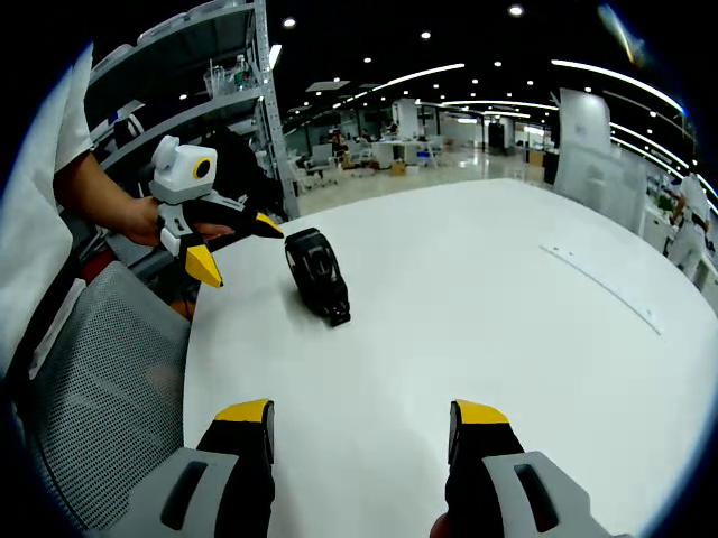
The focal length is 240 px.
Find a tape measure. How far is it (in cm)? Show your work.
Position in the image: (319, 272)
Edge pixels: (300, 231), (338, 326)
Size in the image = sqrt((338 - 300)**2 + (326 - 231)**2) = 102 px
Physical size ~ 12.3 cm
Distance from the camera = focal length * physical size / size in the image = 240 * 12.3 / 102 = 28.9 cm
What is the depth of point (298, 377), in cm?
21.0
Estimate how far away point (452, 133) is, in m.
4.741
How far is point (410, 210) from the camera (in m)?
0.539
